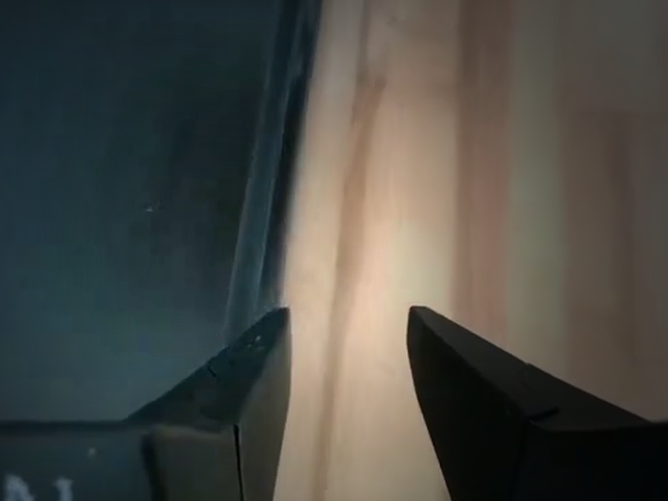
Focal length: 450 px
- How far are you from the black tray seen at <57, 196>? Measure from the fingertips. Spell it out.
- fifteen centimetres
